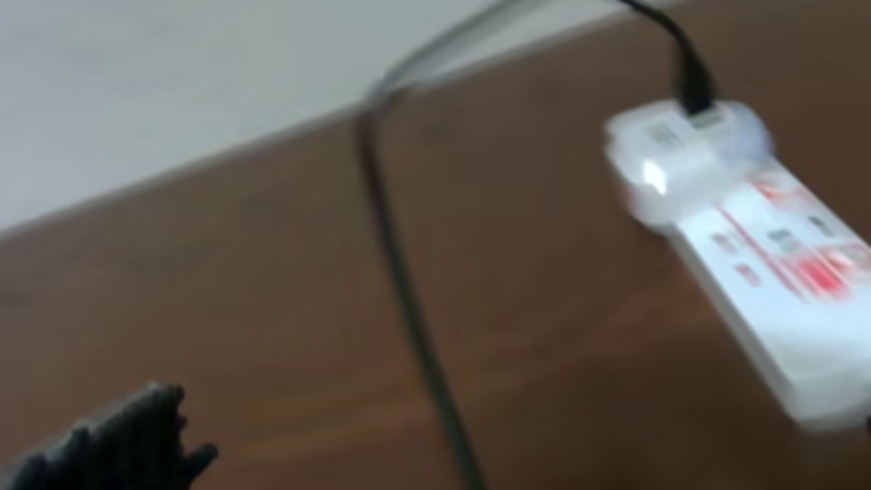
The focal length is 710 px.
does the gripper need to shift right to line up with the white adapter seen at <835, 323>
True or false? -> true
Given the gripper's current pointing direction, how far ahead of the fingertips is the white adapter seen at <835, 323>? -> That'd be 14.1 cm.
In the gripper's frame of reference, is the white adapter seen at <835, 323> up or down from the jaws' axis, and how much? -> Shift 8.0 cm down.
